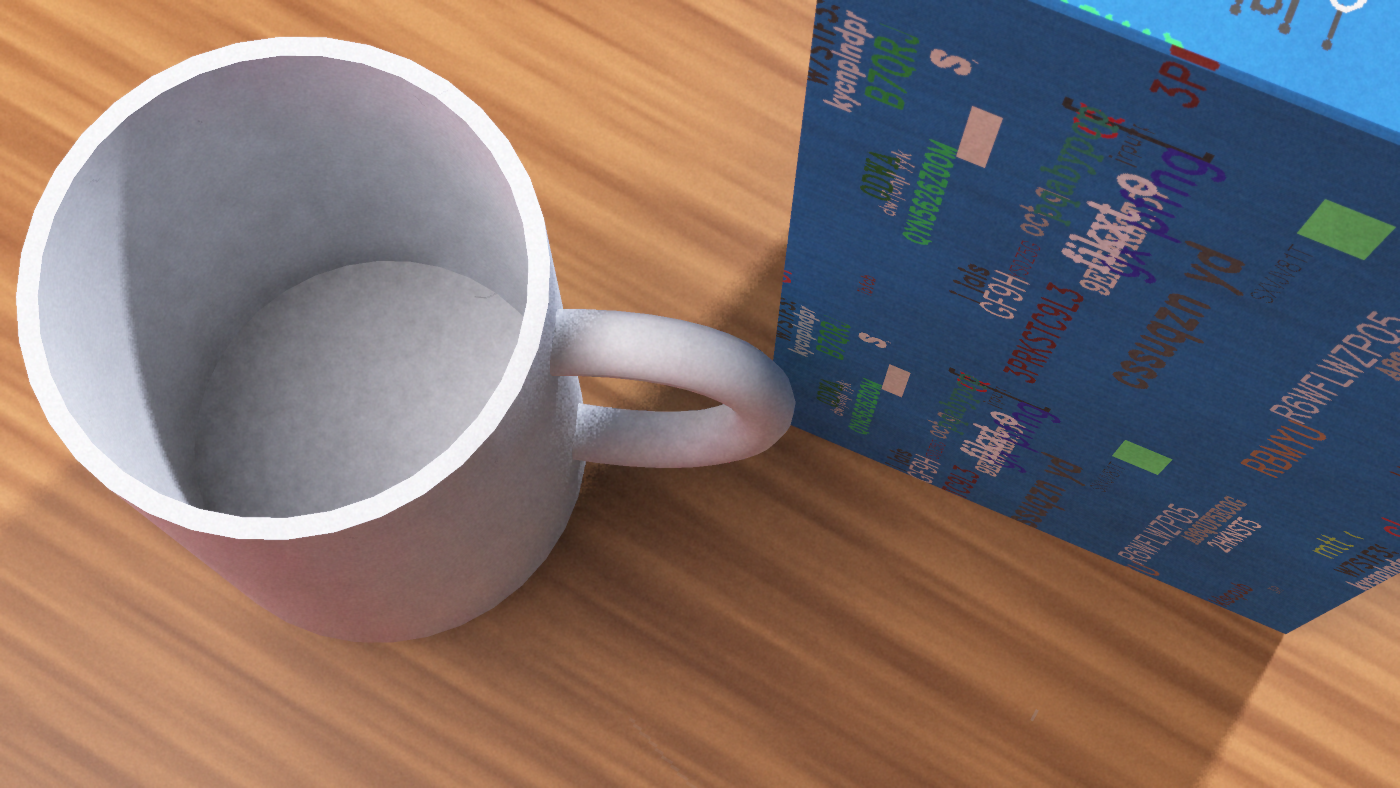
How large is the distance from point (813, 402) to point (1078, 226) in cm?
11.7

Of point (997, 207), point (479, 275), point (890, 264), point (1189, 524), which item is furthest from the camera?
point (479, 275)

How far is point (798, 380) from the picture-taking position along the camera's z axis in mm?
332

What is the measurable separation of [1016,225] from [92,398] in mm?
142

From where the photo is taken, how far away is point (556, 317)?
11.19 inches

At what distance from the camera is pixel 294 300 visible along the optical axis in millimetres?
363

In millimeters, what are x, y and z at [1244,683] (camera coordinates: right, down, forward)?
(98, 52, 347)

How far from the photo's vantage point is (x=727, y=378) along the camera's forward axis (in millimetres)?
286

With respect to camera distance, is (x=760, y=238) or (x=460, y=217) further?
(x=760, y=238)

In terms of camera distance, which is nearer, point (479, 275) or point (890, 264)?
point (890, 264)

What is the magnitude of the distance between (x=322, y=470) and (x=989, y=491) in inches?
4.78

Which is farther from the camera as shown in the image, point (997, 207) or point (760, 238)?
point (760, 238)

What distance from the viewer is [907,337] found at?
0.288 meters

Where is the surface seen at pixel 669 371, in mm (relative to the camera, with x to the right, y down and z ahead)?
(-4, -3, 282)

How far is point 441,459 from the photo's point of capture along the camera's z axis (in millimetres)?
265

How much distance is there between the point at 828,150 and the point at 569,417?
0.319 feet

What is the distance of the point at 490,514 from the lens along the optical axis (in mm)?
296

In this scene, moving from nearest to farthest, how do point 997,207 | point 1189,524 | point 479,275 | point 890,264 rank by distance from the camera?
point 997,207
point 890,264
point 1189,524
point 479,275

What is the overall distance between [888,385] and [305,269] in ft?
0.382

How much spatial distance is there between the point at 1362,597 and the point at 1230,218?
166 mm

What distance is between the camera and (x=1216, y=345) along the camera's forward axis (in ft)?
0.794

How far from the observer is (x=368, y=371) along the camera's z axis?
0.359 meters

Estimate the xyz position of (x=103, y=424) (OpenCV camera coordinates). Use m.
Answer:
(-0.090, 0.005, 0.290)
